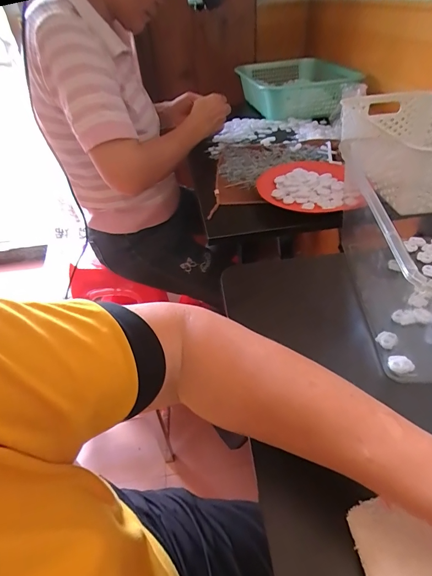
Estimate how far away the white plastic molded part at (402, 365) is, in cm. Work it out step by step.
Endpoints: (387, 365), (414, 365)
Actual span ≈ 2.7 cm
Span in pixels = 414 - 387 = 27 px
Focal length ≈ 340 px
Distance from the camera = focal length · actual span / span in pixels = 340 · 2.7 / 27 = 34.0 cm
